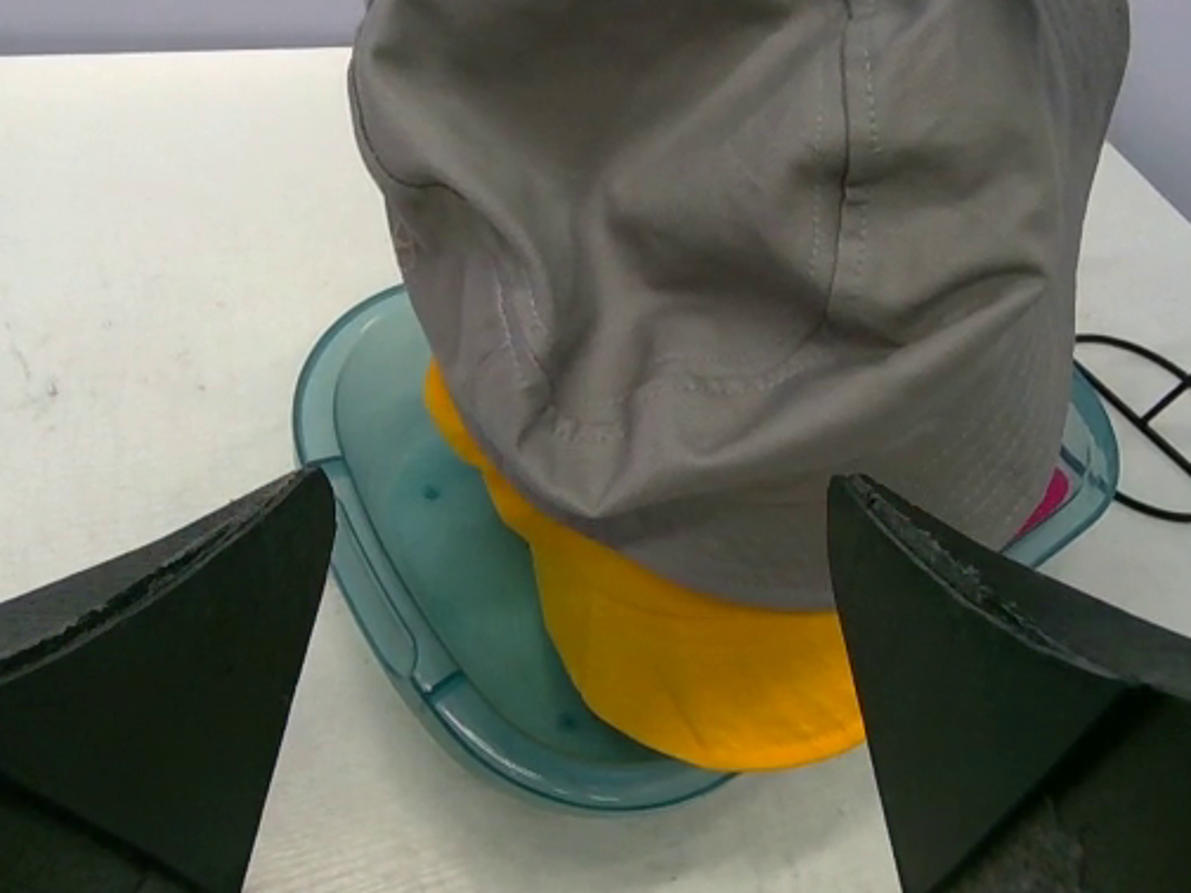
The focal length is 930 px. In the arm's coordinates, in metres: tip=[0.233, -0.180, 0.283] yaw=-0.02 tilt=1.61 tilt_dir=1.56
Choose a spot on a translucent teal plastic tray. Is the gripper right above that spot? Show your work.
Translucent teal plastic tray: pixel (433, 572)
Going straight down, the gripper lands at: (453, 887)
Offset right in the picture ≈ -0.026 m
Offset up in the picture ≈ 0.128 m
Picture right, in the arm's axes = (cos(yaw), sin(yaw)) = (cos(-0.02), sin(-0.02)) = (1.000, -0.020)
Picture up, in the arm's axes = (-sin(yaw), cos(yaw)) = (0.020, 1.000)
Move = offset right · picture right + offset up · picture up = -0.026 · (1.000, -0.020) + 0.128 · (0.020, 1.000) = (-0.023, 0.129) m
Goal = tip + move = (0.233, -0.180) + (-0.023, 0.129) = (0.210, -0.051) m
Length of the move = √((-0.023)² + 0.129²) = 0.131 m
Lined up (within 0.02 m)? 0.131 ≥ 0.02, so no
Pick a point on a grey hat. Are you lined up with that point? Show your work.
Grey hat: pixel (731, 128)
Going straight down, the gripper lands at: (453, 887)
Offset right in the picture ≈ 0.030 m
Offset up in the picture ≈ 0.103 m
Picture right, in the arm's axes = (cos(yaw), sin(yaw)) = (cos(-0.02), sin(-0.02)) = (1.000, -0.020)
Picture up, in the arm's axes = (-sin(yaw), cos(yaw)) = (0.020, 1.000)
Move = offset right · picture right + offset up · picture up = 0.030 · (1.000, -0.020) + 0.103 · (0.020, 1.000) = (0.032, 0.102) m
Goal = tip + move = (0.233, -0.180) + (0.032, 0.102) = (0.265, -0.078) m
Length of the move = √(0.032² + 0.102²) = 0.107 m
Lined up (within 0.02 m)? 0.107 ≥ 0.02, so no
